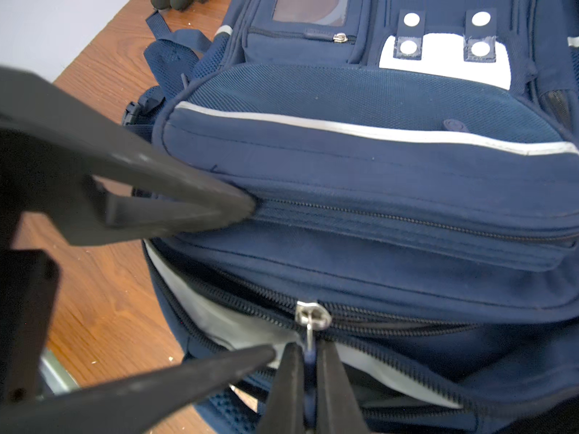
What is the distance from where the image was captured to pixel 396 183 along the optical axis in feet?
0.325

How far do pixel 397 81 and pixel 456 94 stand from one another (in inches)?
1.20

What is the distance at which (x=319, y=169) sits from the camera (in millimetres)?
107

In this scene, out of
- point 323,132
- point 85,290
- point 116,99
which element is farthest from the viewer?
point 116,99

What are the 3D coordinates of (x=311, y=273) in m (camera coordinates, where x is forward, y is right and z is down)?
(0.109, 0.010, 0.024)

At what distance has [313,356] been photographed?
0.085 meters

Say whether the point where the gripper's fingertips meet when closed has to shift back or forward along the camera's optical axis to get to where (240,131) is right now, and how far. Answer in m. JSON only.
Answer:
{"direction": "forward", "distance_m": 0.027}

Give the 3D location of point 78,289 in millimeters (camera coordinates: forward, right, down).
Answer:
(299, -257, 82)

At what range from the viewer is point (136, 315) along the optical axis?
269mm

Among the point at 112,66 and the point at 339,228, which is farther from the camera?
the point at 112,66

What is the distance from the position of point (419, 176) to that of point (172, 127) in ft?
0.401

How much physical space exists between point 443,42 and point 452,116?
0.285 ft

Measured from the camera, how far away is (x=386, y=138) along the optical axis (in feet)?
0.365

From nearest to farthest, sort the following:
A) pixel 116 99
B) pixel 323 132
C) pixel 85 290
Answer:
pixel 323 132 → pixel 85 290 → pixel 116 99

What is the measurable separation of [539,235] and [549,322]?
0.029m

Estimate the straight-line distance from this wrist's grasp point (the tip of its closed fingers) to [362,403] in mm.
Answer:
40

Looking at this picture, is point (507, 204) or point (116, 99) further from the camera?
point (116, 99)

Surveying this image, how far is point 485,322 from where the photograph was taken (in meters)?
0.094

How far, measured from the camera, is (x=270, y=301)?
11.6cm

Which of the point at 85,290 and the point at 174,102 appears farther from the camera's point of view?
the point at 85,290

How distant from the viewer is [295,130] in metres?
0.118

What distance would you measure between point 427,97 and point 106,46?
0.577m

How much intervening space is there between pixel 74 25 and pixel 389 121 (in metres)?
0.593

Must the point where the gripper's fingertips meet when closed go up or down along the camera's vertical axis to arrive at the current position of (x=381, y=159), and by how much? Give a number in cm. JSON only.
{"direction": "up", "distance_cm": 7.3}

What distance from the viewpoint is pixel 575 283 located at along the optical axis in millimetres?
91

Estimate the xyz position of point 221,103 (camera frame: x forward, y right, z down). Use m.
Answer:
(0.135, -0.038, -0.059)

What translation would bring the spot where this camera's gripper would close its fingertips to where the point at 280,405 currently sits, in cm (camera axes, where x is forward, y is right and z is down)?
(-3.2, -0.4, -0.4)
